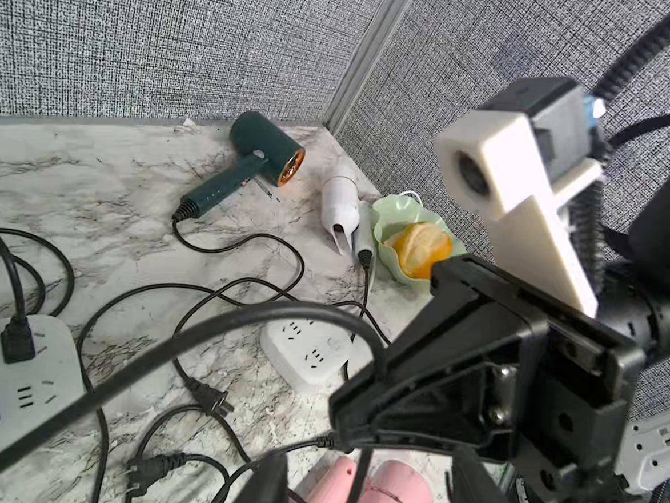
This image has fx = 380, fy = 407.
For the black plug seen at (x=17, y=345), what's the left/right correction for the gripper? left: 26.4 cm
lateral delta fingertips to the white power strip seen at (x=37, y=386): left: 25.4 cm
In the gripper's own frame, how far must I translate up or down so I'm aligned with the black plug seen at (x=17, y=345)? down: 10.6 cm
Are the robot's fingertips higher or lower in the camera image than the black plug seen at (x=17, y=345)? lower
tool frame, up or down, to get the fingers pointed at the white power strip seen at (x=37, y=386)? down
